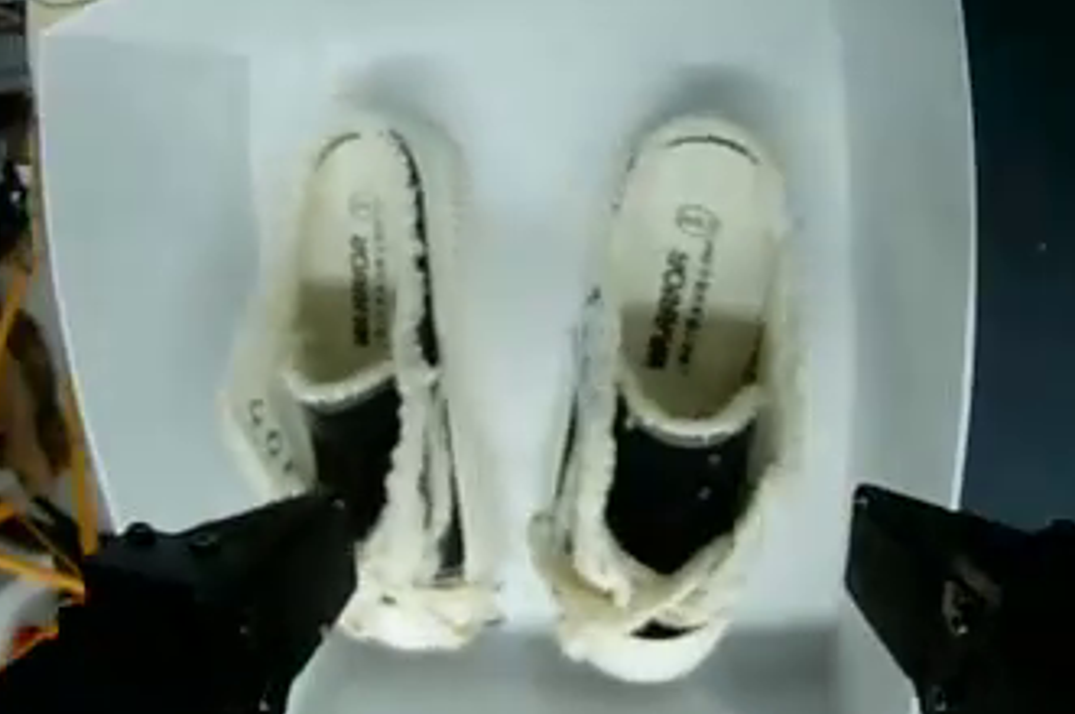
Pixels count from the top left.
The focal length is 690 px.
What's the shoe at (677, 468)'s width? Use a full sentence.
The physical width of the shoe at (677, 468) comes out to 8 centimeters.
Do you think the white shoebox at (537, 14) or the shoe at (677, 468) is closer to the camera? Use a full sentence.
Out of the white shoebox at (537, 14) and the shoe at (677, 468), closest to the camera is the shoe.
